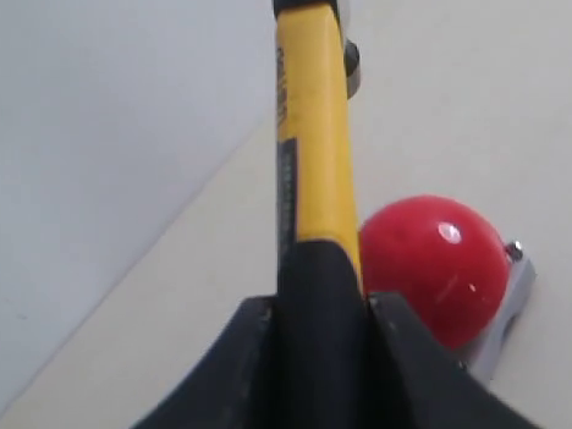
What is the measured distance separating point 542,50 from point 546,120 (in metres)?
0.068

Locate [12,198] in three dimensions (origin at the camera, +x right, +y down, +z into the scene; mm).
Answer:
(-182, -11, 412)

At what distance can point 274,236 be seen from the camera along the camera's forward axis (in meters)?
0.446

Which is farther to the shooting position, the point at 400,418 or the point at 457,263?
the point at 457,263

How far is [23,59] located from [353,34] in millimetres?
282

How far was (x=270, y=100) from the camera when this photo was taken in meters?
0.530

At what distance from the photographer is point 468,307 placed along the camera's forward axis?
29.4cm

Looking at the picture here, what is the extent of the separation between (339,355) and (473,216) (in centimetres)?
23.5

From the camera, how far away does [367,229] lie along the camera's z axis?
1.061 ft

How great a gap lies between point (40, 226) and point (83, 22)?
0.144 meters

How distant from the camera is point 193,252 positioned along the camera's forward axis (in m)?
0.472

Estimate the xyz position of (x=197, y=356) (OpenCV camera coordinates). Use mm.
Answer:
(-13, 21, 93)

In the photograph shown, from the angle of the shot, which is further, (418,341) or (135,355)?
(135,355)

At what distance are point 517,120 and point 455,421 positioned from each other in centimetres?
37.1

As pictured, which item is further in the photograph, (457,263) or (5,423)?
(5,423)

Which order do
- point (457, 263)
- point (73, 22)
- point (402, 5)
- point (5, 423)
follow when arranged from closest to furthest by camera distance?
point (457, 263) < point (73, 22) < point (5, 423) < point (402, 5)

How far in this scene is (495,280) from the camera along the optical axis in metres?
0.298

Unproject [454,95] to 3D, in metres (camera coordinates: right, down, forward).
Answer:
(0.126, -0.089, 0.444)

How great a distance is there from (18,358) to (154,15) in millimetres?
271

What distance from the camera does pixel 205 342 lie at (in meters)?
0.097

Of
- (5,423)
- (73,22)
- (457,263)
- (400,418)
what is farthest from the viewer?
(5,423)

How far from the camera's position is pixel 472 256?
298mm

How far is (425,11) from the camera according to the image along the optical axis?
51.2 cm
